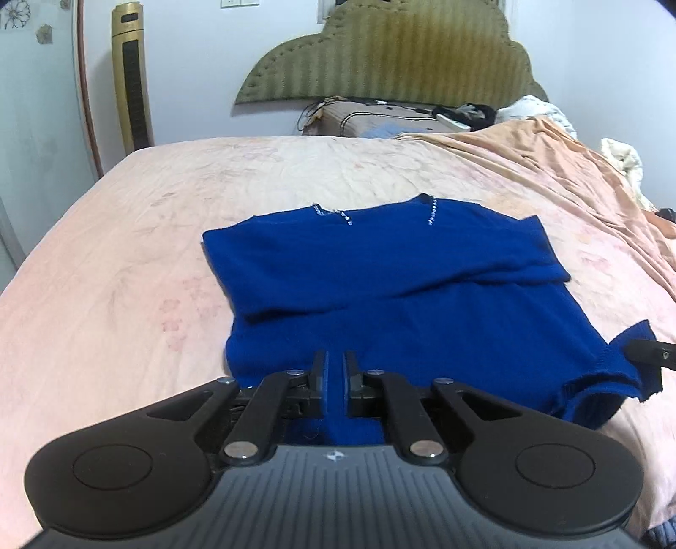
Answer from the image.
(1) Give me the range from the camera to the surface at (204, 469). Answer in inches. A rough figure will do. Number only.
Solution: 2
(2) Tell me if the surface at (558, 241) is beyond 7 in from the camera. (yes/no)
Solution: Yes
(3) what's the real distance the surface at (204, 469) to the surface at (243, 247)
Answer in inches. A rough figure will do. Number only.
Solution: 13
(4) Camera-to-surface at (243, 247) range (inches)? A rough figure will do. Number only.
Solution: 14
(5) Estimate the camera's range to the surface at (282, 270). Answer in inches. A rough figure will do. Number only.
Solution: 13
